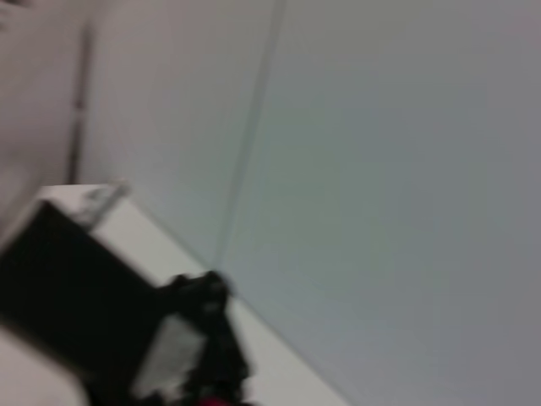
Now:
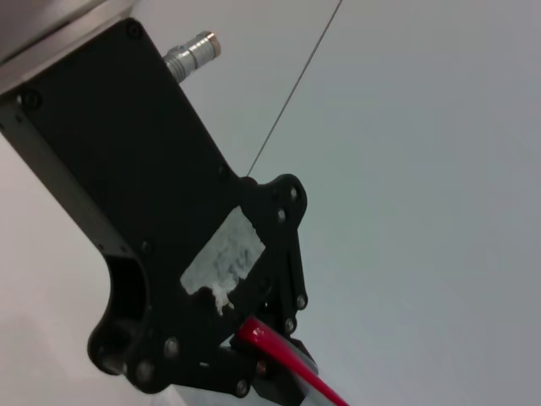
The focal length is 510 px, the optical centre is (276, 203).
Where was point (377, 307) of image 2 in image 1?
[388, 318]
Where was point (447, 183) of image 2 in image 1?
[427, 190]
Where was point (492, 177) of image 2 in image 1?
[467, 178]
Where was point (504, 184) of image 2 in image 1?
[479, 184]
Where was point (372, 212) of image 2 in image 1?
[365, 229]
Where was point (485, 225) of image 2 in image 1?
[470, 224]
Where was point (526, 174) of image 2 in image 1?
[497, 171]
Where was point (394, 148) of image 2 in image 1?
[373, 165]
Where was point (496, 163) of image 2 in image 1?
[468, 165]
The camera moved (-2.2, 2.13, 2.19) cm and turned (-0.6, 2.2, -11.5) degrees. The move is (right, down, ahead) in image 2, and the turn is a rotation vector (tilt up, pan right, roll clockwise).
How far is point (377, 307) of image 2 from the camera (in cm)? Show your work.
Same point in image 1: (388, 318)
Lens distortion: small
Without the rotation = (388, 318) rotated by (0.6, -2.2, 11.5) degrees = (343, 330)
Parallax in x = 343 - 377 = -34 px
Pixels from centre = 343 - 276 = 67 px
Depth = (focal length × move right - pixels from centre × move ahead) / parallax = (510 × (-2.2) - 67 × 2.19) / (-34) = (-1122 - 146.73) / (-34) = -1268.73 / (-34) = 37.3 cm
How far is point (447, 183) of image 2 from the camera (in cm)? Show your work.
Same point in image 1: (427, 190)
Lens distortion: small
Without the rotation = (427, 190) rotated by (0.6, -2.2, 11.5) degrees = (406, 213)
Parallax in x = 406 - 447 = -41 px
Pixels from centre = 406 - 276 = 130 px
Depth = (focal length × move right - pixels from centre × move ahead) / parallax = (510 × (-2.2) - 130 × 2.19) / (-41) = (-1122 - 284.7) / (-41) = -1406.7 / (-41) = 34.3 cm
